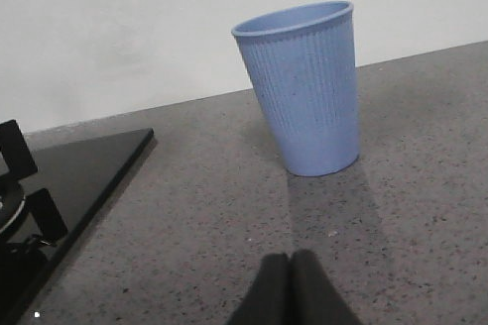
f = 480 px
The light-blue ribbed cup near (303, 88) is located 8 in from the end effector's fingertips.
